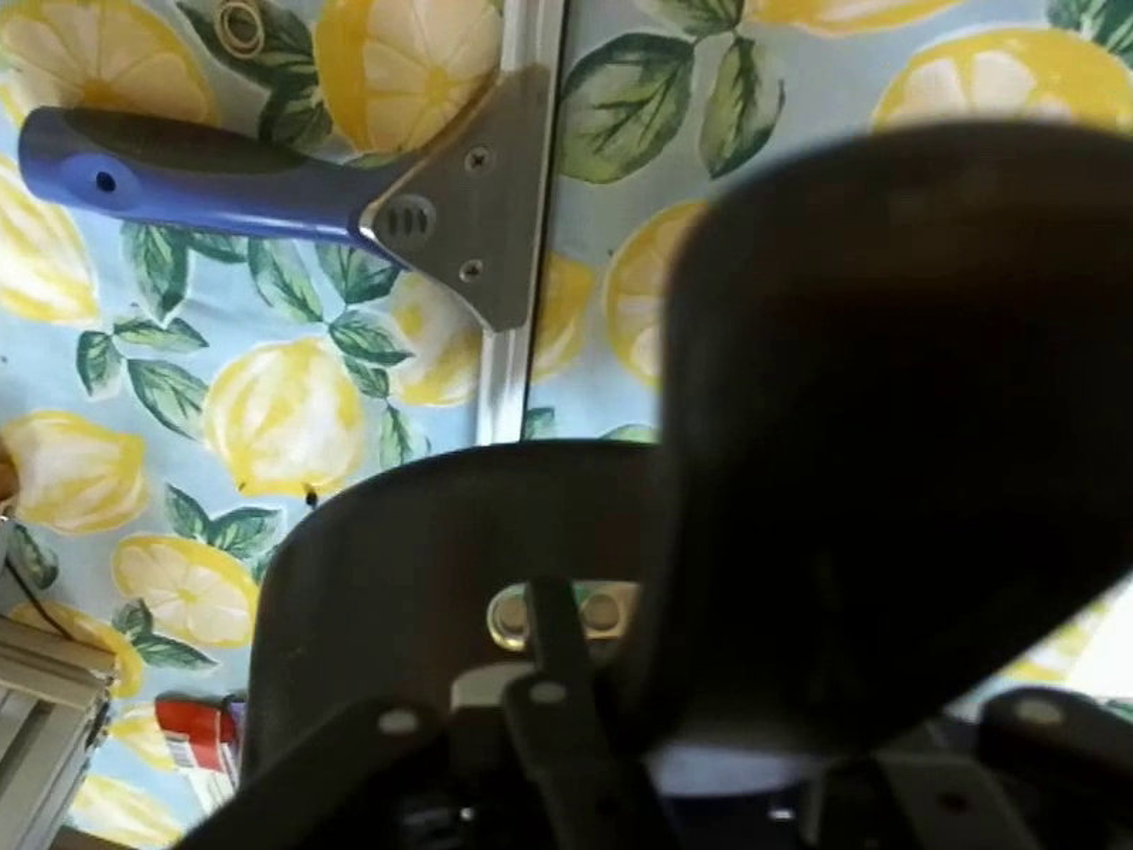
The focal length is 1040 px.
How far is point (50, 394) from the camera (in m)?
0.437
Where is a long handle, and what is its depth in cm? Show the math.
Location: (122, 165)
Endpoints: (18, 151), (372, 200)
Span in the image = √((372 - 18)² + (200 - 151)²) = 357 px
Actual span ≈ 11.4 cm
Depth = focal length · actual span / span in the image = 1040 · 11.4 / 357 = 33.2 cm
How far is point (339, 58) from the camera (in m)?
0.326
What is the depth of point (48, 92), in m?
0.347
